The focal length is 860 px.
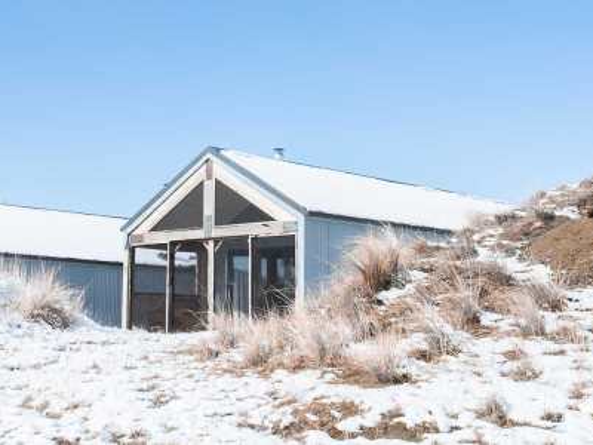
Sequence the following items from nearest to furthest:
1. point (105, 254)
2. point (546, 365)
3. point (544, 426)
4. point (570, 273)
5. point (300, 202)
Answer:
1. point (544, 426)
2. point (546, 365)
3. point (570, 273)
4. point (300, 202)
5. point (105, 254)

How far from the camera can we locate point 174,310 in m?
24.8

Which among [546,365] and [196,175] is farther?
[196,175]

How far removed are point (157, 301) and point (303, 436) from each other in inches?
885

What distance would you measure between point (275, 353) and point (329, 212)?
36.6 feet

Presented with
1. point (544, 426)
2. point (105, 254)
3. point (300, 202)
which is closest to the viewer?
point (544, 426)

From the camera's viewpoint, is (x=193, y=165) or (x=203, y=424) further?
(x=193, y=165)

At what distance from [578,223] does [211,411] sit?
20.2 ft

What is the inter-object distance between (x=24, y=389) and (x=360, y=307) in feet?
12.1

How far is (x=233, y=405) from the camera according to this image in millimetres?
7079

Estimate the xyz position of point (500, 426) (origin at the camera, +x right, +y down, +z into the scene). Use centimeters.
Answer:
(138, 138, 578)

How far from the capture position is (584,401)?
239 inches

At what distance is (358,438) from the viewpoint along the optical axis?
597 centimetres

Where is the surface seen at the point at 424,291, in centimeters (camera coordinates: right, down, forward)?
(150, 81, 1003)

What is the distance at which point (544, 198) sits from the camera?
13333mm

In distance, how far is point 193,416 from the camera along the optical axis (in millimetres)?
6858

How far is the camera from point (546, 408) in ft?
19.5

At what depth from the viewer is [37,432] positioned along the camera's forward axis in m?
6.84

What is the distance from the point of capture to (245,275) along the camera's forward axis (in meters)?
27.5

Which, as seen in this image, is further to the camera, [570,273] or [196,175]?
[196,175]

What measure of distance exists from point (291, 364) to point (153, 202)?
16570mm

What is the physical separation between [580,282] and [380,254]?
2.40 m

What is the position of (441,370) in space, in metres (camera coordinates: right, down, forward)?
(1.23, 1.26, 7.32)
